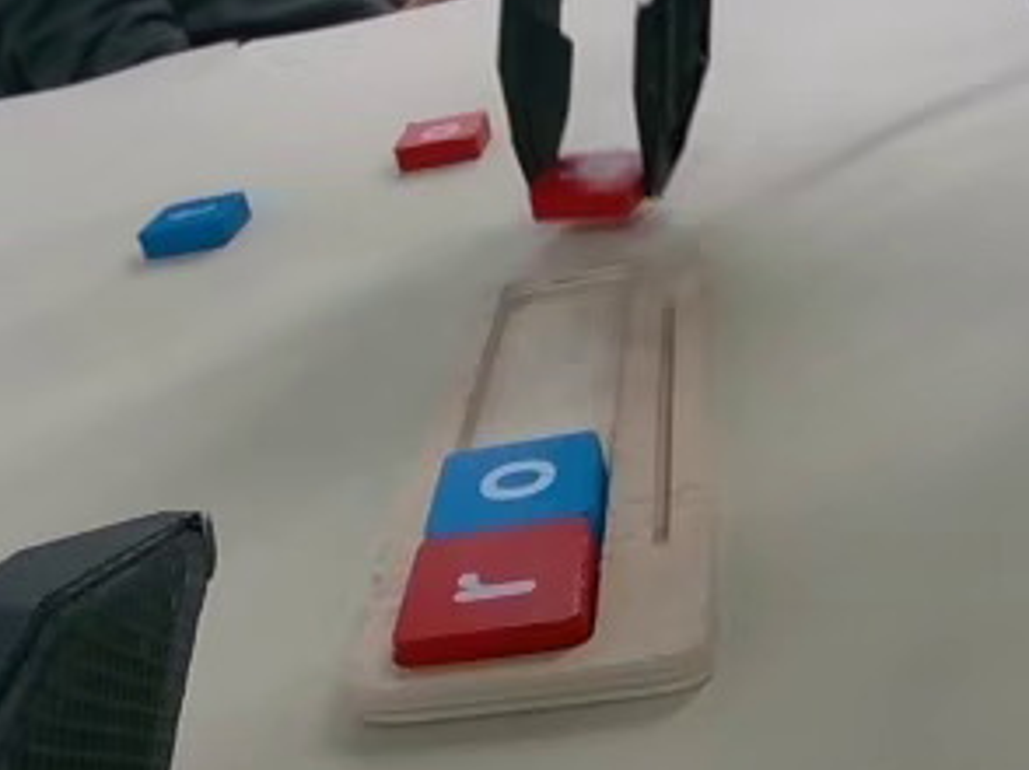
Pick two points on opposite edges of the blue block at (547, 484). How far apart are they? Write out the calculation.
True span ~ 3.1 cm
Edge pixels: (439, 484), (607, 484)
Span in the image = 607 - 439 = 168 px
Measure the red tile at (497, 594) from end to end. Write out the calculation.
True span ~ 3.1 cm
Edge pixels: (401, 607), (596, 581)
Span in the image = sqrt((596 - 401)**2 + (607 - 581)**2) = 197 px
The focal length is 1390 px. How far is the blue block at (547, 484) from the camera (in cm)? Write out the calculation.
Depth = focal length * true span / span in the image = 1390 * 3.1 / 168 = 25.6 cm
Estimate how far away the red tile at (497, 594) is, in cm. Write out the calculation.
Depth = focal length * true span / span in the image = 1390 * 3.1 / 197 = 21.9 cm
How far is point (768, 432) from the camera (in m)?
0.268
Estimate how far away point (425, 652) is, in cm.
21.3
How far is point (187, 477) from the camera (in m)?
0.303
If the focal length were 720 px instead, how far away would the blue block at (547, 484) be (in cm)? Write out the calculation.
Depth = focal length * true span / span in the image = 720 * 3.1 / 168 = 13.3 cm
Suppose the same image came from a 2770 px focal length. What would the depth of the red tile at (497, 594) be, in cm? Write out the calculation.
Depth = focal length * true span / span in the image = 2770 * 3.1 / 197 = 43.6 cm
